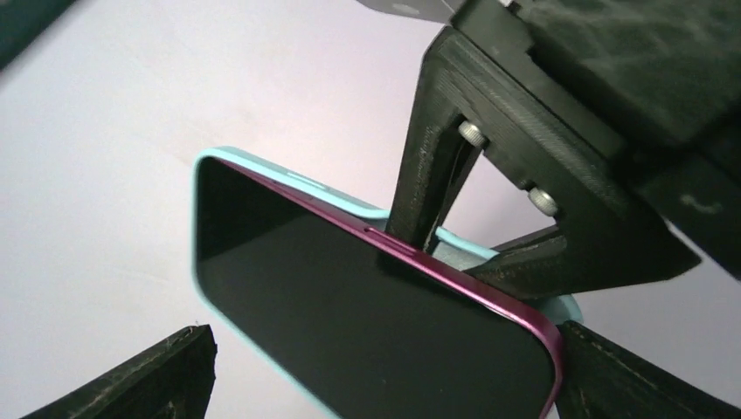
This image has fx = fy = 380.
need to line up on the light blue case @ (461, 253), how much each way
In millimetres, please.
right 24; up 13

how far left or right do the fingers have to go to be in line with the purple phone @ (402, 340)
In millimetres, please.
right 7

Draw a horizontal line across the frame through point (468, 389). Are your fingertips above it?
yes

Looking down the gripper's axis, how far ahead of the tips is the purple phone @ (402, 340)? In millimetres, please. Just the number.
13

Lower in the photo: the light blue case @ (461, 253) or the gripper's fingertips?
the gripper's fingertips

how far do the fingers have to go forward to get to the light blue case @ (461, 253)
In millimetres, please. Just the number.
23

